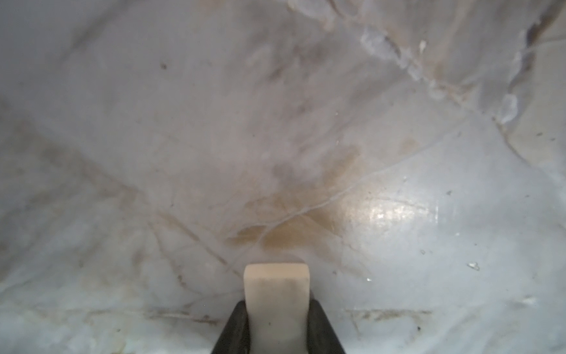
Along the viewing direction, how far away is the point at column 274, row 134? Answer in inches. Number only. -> 2.9
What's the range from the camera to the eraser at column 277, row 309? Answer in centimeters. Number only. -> 8.1
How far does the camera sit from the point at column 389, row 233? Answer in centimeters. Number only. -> 8.0
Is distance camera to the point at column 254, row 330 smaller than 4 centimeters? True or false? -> False
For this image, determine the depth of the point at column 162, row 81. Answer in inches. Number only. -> 2.7
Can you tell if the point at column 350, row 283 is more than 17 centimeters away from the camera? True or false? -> False
